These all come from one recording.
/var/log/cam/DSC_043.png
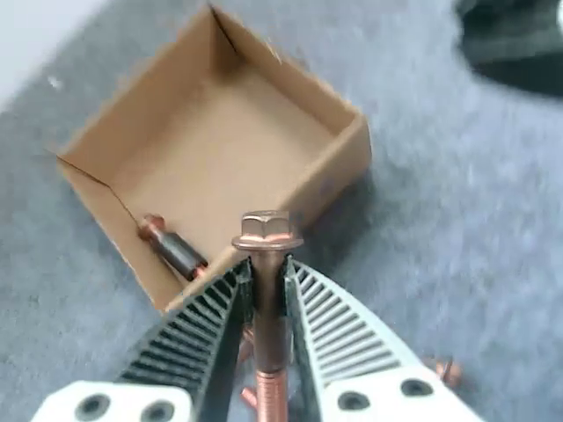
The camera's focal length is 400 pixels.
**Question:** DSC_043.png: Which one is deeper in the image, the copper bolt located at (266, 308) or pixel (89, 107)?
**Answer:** Pixel (89, 107).

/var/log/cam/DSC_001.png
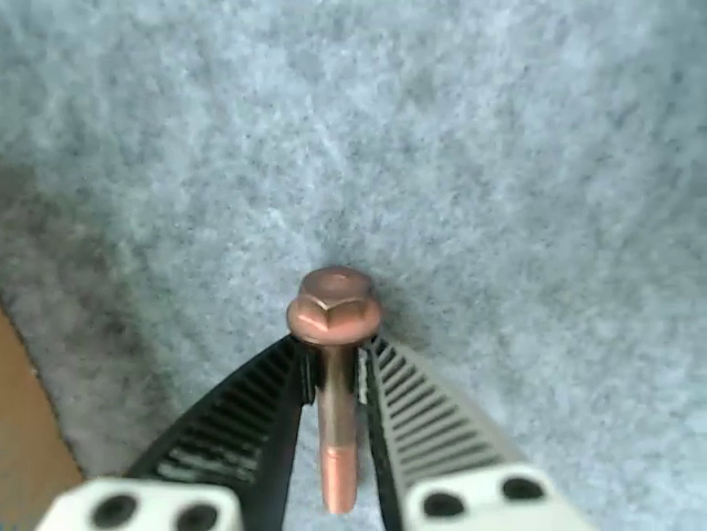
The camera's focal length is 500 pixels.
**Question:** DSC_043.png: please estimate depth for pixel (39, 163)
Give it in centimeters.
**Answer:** Approx. 35.9 cm.

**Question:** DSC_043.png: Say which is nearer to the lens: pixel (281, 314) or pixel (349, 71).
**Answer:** Pixel (281, 314).

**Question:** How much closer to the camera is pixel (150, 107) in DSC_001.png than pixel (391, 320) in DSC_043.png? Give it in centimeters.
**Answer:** 13.2 cm.

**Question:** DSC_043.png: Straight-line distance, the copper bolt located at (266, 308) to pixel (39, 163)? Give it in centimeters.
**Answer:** Approx. 32.7 cm.

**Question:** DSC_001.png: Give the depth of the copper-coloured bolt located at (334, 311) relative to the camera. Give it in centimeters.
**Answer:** Approx. 10.3 cm.

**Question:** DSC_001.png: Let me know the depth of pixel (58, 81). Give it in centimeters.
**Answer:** Approx. 9.5 cm.

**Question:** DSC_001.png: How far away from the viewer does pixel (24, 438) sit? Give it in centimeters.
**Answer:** Approx. 11.7 cm.

